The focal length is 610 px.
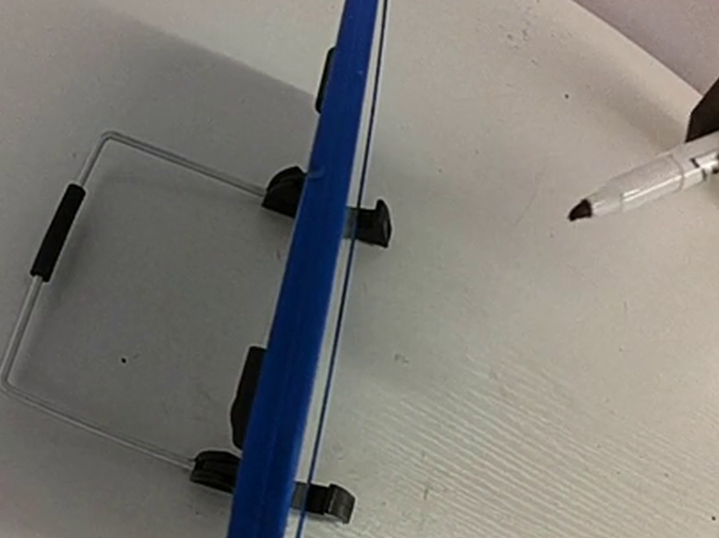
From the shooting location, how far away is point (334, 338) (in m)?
0.32

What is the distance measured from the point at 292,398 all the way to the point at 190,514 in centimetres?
22.0

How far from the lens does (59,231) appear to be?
0.28m

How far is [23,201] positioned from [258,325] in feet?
0.48

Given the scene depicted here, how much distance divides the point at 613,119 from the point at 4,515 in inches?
21.81

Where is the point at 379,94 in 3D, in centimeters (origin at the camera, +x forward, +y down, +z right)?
(42.2, -12.4, 1.6)

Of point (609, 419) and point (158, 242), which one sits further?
point (609, 419)

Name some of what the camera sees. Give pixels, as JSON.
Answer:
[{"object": "wire stand", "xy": [59, 233]}]

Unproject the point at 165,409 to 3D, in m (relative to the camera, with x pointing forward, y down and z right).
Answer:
(0.269, 0.066, -0.090)

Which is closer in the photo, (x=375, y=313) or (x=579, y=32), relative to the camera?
(x=375, y=313)

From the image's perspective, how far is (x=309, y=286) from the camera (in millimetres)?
70

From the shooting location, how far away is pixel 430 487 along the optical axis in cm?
29.6

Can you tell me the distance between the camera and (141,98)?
13.82 inches

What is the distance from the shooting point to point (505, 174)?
0.43 m

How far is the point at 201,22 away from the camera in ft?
1.32

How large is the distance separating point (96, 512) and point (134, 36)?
0.31 m

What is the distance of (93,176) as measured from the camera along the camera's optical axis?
0.31 m

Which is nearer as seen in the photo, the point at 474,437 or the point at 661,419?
the point at 474,437
